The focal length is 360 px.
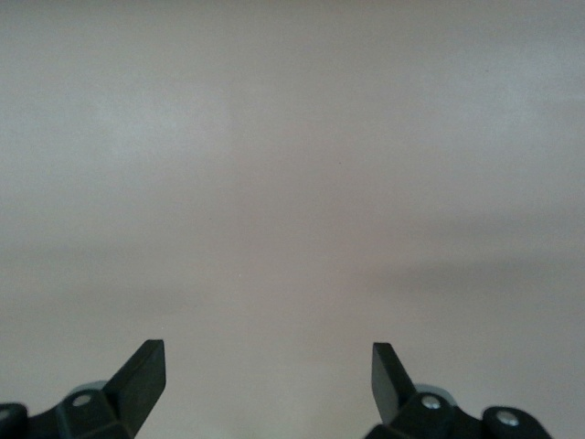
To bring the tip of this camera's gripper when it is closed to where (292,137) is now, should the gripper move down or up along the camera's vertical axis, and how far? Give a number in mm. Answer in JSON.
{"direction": "up", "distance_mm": 184}

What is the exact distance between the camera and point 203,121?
20.97 inches

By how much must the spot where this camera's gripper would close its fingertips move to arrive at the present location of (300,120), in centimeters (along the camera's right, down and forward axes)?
(1.9, -20.9, 36.1)

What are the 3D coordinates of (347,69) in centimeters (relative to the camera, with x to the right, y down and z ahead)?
(7.6, -21.9, 50.8)

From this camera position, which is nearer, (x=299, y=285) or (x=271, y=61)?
(x=271, y=61)

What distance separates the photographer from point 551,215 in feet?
1.736

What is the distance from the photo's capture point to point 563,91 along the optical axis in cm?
49.7

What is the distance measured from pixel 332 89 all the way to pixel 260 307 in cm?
36.0

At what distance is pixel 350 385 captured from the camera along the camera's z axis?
0.602 metres

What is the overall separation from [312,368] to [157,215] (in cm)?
36.1

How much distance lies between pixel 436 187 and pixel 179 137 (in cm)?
39.7

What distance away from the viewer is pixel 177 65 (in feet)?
1.703

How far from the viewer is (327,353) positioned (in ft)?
1.948

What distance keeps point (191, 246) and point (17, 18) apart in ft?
1.375

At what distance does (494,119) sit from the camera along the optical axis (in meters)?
0.509

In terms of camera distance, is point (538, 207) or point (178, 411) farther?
point (178, 411)

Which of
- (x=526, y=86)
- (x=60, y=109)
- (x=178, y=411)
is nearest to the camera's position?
(x=526, y=86)

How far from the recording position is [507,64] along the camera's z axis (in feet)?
1.622

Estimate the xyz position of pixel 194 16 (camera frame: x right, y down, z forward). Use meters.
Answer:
(-0.145, -0.295, 0.505)

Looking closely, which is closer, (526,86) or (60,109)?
(526,86)

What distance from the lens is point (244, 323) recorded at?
0.592 m

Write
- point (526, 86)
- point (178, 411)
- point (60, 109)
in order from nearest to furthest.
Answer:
point (526, 86)
point (60, 109)
point (178, 411)

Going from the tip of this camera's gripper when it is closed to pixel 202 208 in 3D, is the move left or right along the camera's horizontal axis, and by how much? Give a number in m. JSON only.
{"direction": "left", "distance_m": 0.135}

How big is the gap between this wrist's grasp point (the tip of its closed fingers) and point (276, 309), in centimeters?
42.9

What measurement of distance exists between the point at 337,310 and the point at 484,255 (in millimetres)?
246

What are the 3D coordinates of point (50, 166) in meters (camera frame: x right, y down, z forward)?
(-0.389, -0.086, 0.559)

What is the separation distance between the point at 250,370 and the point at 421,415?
1.836 ft
